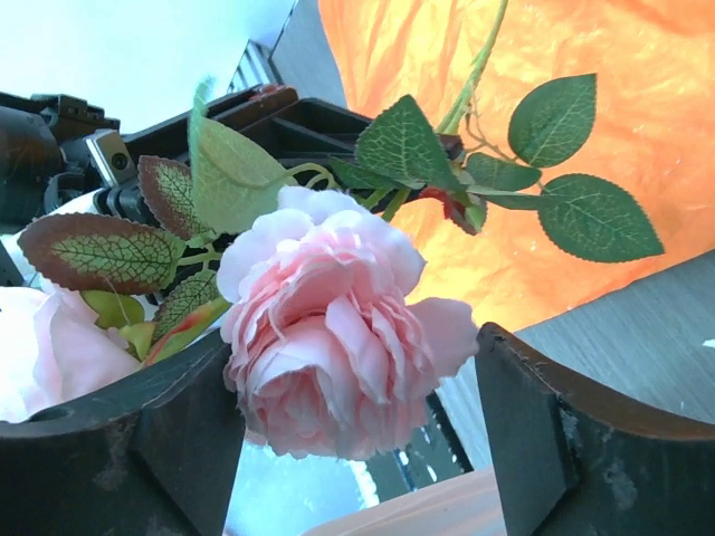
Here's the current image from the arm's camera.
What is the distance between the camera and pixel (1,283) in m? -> 0.147 meters
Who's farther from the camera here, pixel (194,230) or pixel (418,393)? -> pixel (194,230)
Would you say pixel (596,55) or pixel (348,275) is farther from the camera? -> pixel (596,55)
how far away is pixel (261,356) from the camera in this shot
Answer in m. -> 0.106 meters
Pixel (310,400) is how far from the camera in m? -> 0.106 meters
